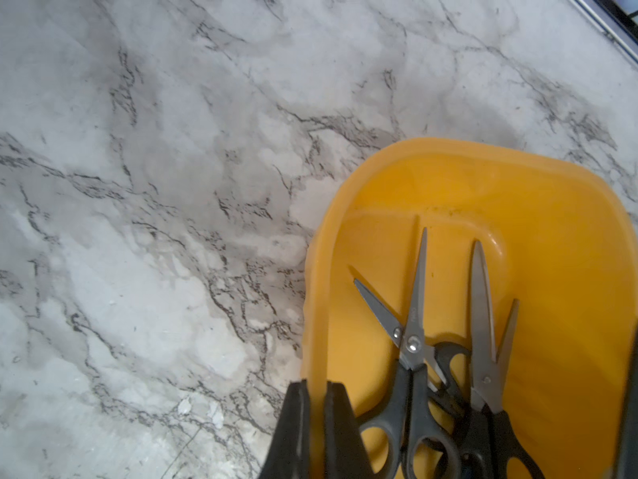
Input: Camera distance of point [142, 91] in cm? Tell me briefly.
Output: Depth: 15.3 cm.
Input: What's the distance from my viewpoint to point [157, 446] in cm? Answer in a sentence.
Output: I'd estimate 14.2 cm.
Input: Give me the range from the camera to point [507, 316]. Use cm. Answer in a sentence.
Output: I'd estimate 17.4 cm.
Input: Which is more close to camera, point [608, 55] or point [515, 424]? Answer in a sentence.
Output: Point [515, 424] is closer to the camera.
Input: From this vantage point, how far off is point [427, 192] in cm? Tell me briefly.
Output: 15.4 cm.
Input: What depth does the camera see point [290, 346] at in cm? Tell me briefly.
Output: Close to 16.1 cm.
